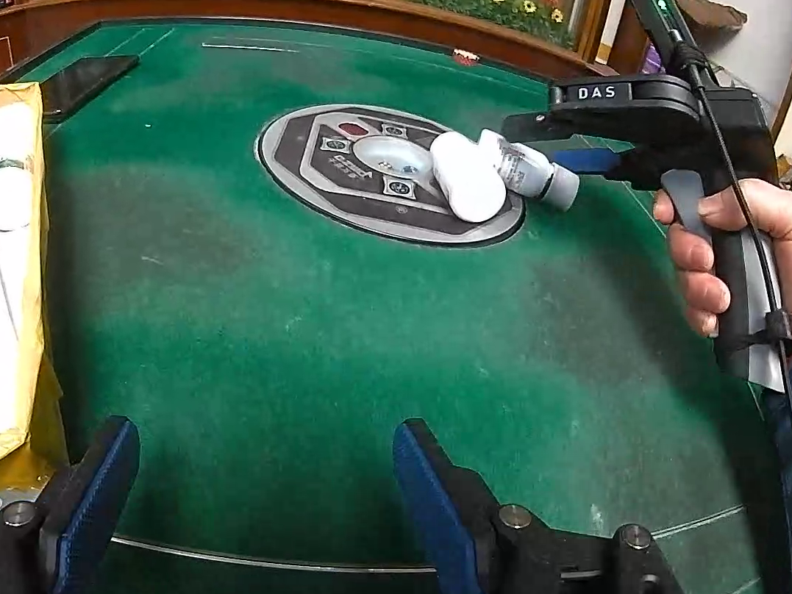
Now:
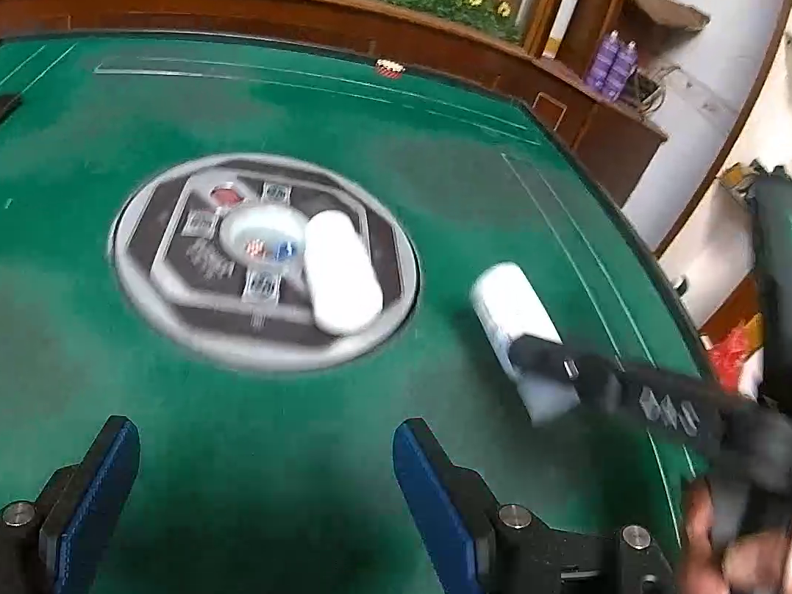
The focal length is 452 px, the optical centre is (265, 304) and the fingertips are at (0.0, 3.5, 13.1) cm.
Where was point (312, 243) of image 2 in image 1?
[441, 151]
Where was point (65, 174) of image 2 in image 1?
[197, 110]
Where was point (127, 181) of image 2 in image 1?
[259, 116]
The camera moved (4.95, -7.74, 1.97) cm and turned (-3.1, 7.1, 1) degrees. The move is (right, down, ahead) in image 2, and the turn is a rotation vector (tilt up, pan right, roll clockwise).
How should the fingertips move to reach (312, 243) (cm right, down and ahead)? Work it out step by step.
Same point in image 1: (441, 151)
Lens distortion: too large to triangulate
Estimated depth ≈ 23.9 cm
Right of the camera = (x - centre x) · depth / focal length = (312 - 265) · 23.9 / 452 = 2.5 cm
Down from the camera = (y - centre y) · depth / focal length = (243 - 304) · 23.9 / 452 = -3.2 cm
From the fingertips = (right, down, depth) - fingertips = (2.5, -3.2, 23.9) - (0.0, 3.5, 13.1) = (2.5, -6.7, 10.8) cm
If I closed now, would that point be between the fingertips? no
